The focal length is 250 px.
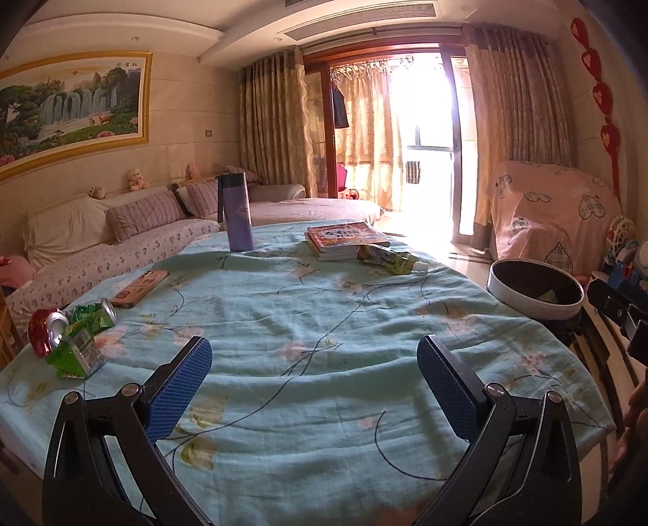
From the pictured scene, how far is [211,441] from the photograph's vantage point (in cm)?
15.5

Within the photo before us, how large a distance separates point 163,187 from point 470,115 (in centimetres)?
302.0

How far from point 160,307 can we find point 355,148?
3.923 metres

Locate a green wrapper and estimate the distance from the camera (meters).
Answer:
[385, 259], 0.465 meters

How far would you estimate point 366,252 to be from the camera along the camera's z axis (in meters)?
0.477

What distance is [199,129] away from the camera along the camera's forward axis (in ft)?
7.782

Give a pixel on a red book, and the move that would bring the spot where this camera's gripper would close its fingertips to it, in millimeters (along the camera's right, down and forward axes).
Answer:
[344,239], offset (75, -95, 429)

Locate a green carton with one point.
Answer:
(68, 340)

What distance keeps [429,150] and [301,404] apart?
382.1 centimetres

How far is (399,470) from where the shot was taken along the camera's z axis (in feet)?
0.409

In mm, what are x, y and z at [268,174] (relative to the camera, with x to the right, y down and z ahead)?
(-525, -1100, 2847)

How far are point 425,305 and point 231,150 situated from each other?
10.394 feet

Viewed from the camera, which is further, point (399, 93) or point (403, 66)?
point (399, 93)

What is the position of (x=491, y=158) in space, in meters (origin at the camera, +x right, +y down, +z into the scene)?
(1.535, -0.917, 1.577)

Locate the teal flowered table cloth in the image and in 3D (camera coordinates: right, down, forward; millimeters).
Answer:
[324,308], at (18, 60, 350)

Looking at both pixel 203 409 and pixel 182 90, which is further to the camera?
pixel 182 90

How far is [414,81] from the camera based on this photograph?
105.00 inches

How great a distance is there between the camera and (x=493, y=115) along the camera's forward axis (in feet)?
4.636

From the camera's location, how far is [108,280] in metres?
0.488

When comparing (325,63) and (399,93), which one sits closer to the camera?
(325,63)

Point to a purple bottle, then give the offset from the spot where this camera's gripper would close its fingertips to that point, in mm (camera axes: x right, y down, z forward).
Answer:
(238, 213), offset (-169, -157, 424)

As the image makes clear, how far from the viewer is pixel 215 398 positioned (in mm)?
201
